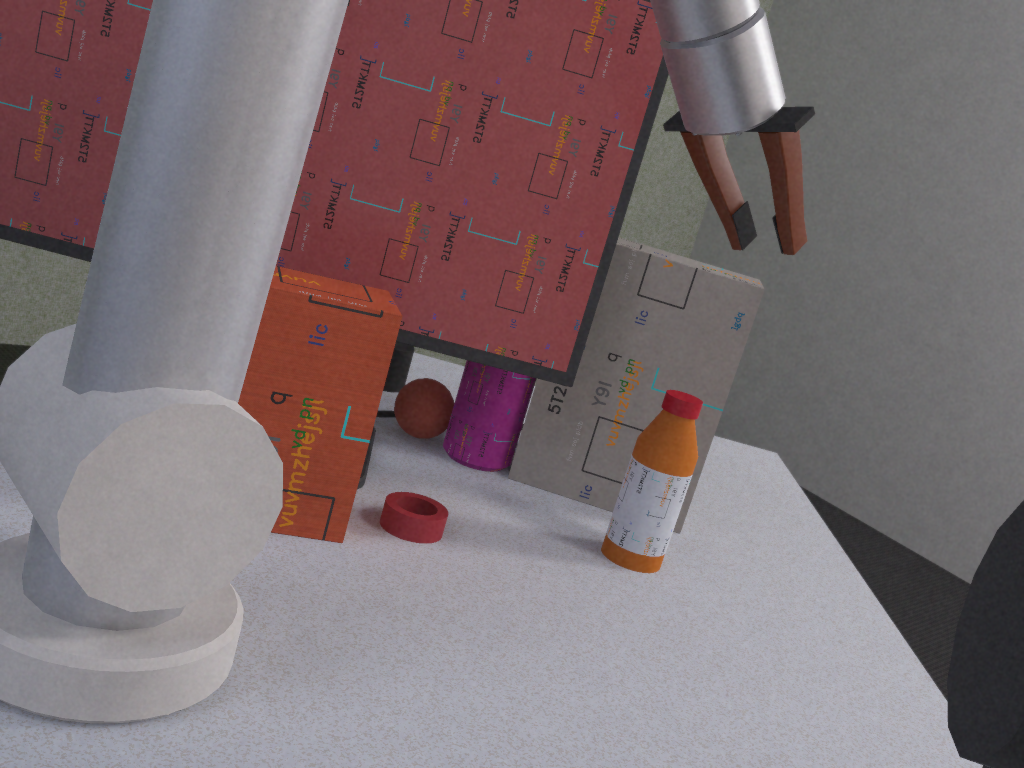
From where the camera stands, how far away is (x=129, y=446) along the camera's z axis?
19.39 inches

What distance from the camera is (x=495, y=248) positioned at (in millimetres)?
911

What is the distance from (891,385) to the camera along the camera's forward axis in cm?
387.1

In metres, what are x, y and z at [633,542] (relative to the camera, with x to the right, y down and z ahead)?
(0.096, 0.125, 0.887)

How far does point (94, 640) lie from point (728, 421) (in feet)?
13.263

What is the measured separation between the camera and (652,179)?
438.2 centimetres

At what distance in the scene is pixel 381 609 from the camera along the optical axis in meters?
0.714

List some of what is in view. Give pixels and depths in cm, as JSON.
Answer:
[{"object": "box", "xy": [632, 369], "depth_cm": 97.7}]

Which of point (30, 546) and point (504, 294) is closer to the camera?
point (30, 546)

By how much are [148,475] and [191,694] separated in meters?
0.122

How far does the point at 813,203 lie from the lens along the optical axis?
4180mm

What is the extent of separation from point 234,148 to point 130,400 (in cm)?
12.2

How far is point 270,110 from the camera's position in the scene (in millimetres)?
492

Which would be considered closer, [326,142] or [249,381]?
[249,381]

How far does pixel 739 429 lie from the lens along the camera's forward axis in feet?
14.395

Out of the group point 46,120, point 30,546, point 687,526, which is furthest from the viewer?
point 687,526

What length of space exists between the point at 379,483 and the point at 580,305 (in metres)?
0.221

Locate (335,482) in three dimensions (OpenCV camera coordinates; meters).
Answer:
(-0.122, 0.068, 0.774)
